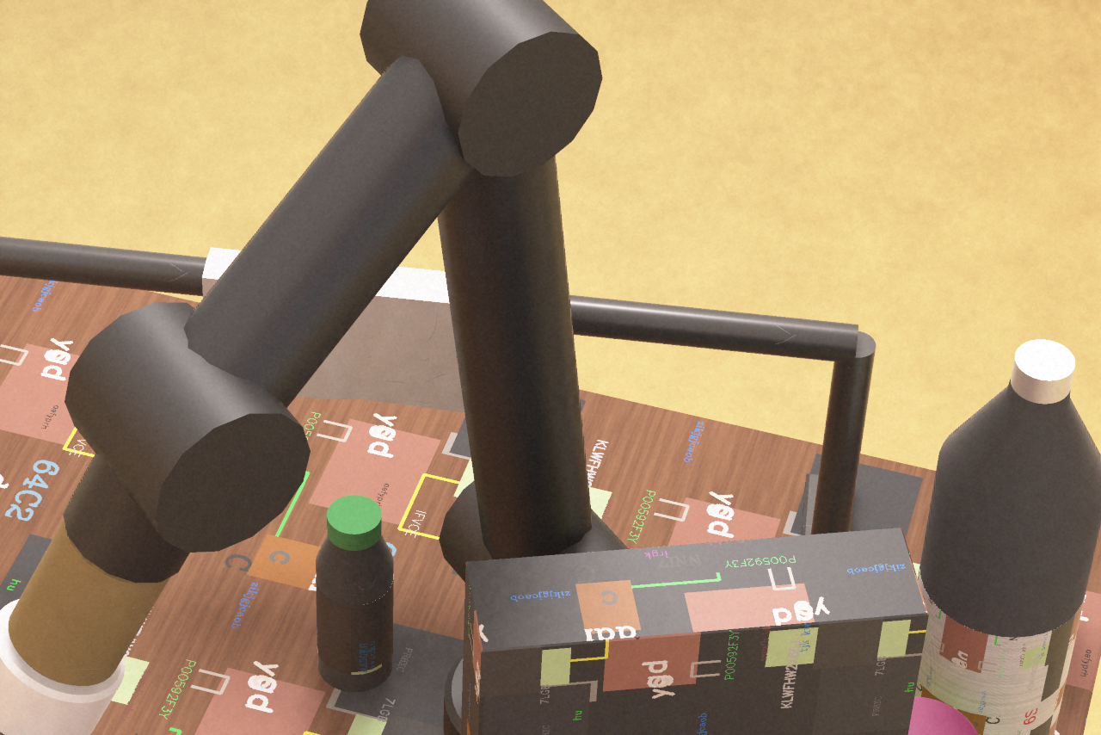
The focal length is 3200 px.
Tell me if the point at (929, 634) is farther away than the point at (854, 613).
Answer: yes
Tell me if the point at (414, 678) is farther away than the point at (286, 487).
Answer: yes
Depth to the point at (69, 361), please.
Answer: 201 cm
